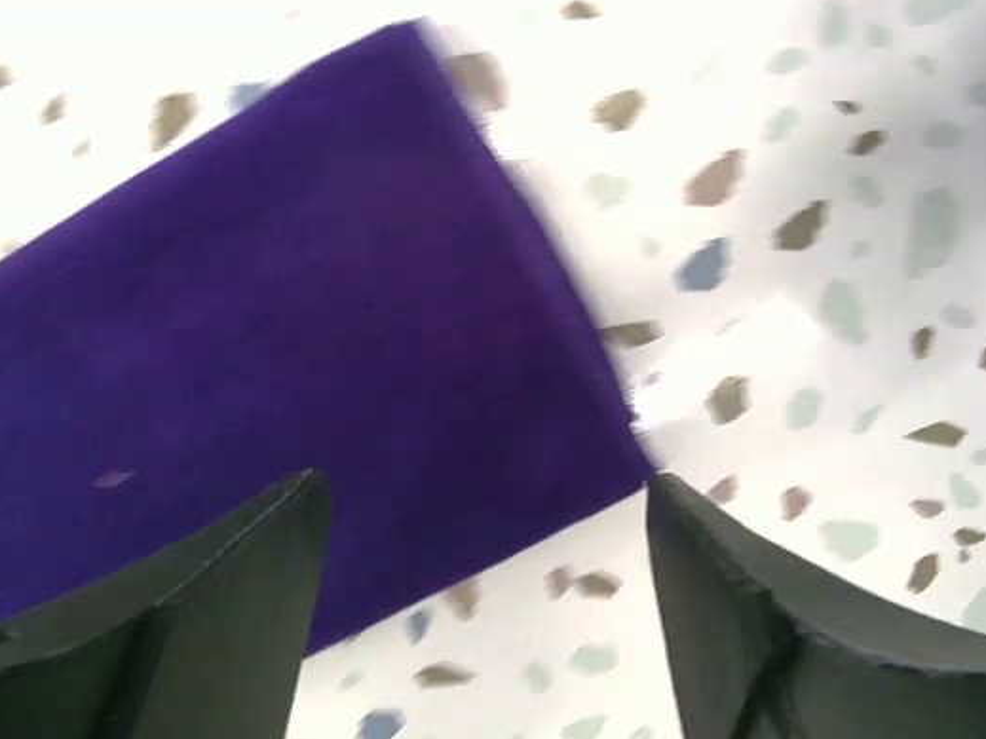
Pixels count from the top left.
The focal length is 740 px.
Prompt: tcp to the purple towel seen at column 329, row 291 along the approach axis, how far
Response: 8.0 cm

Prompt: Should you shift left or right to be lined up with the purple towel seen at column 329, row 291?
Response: Left

